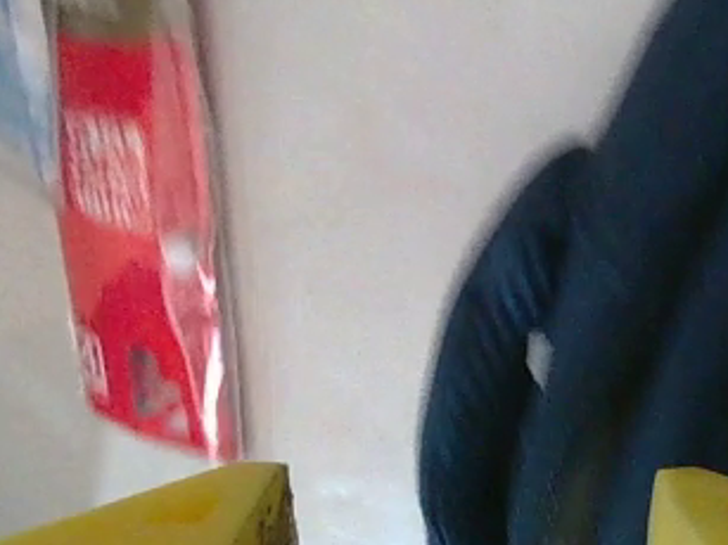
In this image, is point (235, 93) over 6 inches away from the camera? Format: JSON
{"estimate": true}

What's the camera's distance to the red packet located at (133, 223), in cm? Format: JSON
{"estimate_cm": 30.2}

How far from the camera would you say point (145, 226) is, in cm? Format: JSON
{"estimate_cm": 29.8}

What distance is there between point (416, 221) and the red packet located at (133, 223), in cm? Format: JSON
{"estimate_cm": 10.7}

